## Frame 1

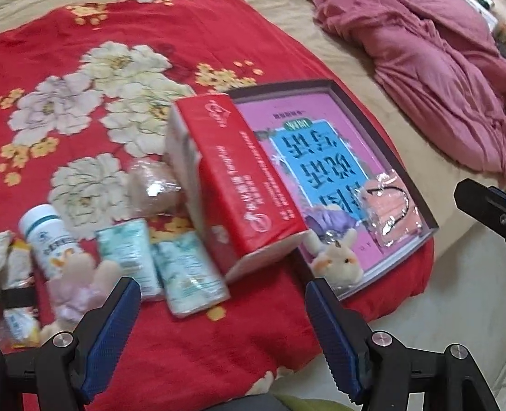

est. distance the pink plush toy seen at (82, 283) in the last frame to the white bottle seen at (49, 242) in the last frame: 75 mm
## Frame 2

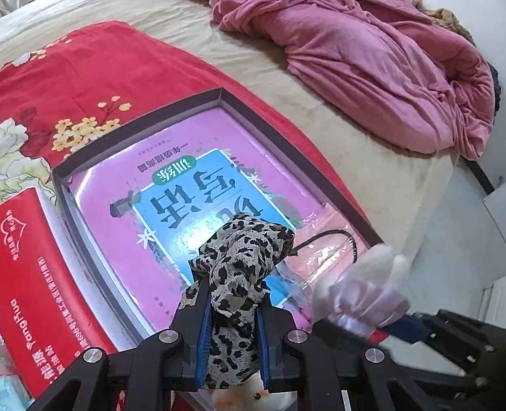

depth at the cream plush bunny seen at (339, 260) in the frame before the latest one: 284 mm
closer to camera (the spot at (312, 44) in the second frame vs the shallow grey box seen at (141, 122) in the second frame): the shallow grey box seen at (141, 122) in the second frame
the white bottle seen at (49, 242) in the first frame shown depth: 217 mm
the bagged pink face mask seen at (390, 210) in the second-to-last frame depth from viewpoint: 359 mm
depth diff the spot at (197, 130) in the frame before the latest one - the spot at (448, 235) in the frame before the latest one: -179 mm
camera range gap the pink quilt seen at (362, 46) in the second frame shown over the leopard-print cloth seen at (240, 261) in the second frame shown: 221 mm
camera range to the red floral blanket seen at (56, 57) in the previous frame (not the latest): 378 mm
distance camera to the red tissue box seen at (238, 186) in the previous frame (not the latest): 243 mm
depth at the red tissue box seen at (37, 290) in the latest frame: 99 mm
